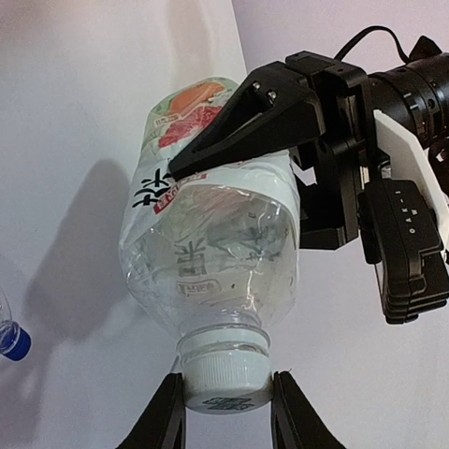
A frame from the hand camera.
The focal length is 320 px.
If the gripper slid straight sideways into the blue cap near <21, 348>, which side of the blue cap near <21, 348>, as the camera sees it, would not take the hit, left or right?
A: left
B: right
A
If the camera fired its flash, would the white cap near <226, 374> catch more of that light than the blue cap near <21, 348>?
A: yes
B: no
A
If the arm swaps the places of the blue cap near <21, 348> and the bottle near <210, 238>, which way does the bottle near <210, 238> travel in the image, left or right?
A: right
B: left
B
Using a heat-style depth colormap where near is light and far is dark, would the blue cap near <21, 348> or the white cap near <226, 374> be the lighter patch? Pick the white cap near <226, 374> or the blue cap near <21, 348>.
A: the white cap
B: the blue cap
A
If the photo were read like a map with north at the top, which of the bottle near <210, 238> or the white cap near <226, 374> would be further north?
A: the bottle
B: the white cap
A
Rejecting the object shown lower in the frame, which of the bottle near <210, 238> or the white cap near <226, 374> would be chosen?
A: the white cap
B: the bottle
B
